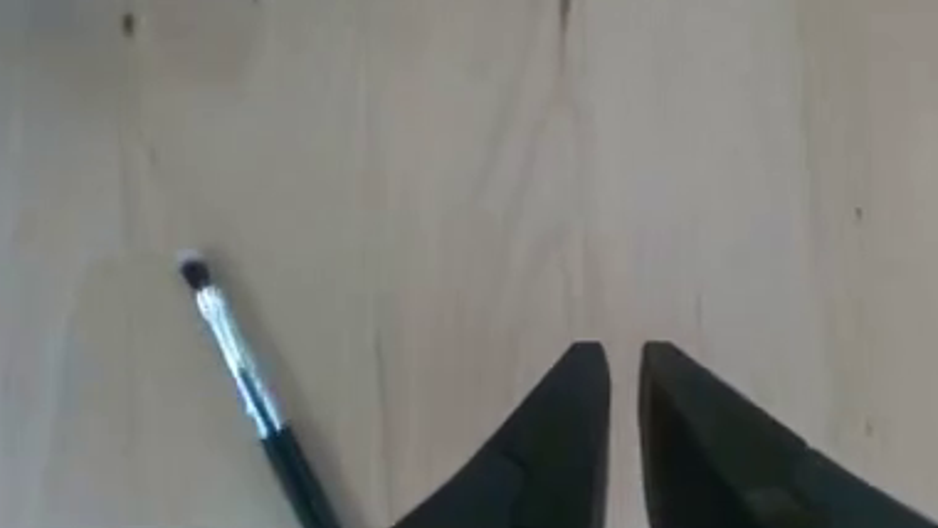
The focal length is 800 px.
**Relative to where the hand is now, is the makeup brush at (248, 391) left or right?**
Left.

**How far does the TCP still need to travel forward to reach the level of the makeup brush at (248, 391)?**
1.7 inches.

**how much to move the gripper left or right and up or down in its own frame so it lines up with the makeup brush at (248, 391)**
2.8 inches to the left, 1.0 inches down.

